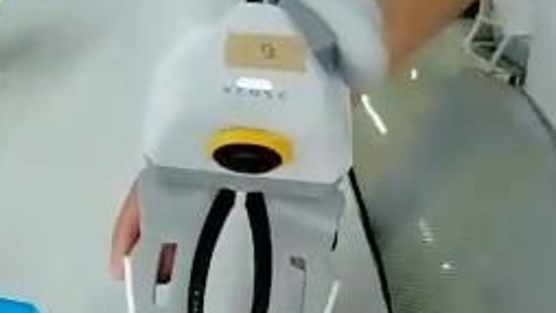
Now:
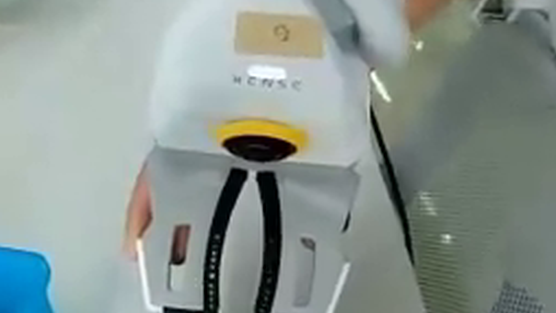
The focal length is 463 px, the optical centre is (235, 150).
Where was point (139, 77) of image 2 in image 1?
[127, 127]
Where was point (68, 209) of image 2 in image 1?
[59, 258]
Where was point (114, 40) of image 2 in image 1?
[105, 88]
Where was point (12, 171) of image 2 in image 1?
[6, 221]
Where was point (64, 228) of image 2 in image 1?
[55, 277]
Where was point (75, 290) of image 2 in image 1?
out of view
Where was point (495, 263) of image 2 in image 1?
[467, 304]
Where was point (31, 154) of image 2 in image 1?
[24, 204]
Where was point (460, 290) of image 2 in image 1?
out of view
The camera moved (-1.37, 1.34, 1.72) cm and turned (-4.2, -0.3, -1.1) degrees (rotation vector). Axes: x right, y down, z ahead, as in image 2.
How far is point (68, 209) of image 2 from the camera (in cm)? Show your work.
Same point in image 1: (59, 258)
Lens distortion: too large to triangulate
Estimated depth ≈ 31.9 cm
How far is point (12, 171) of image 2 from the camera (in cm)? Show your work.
Same point in image 1: (6, 221)
Lens distortion: too large to triangulate
Estimated depth ≈ 34.7 cm
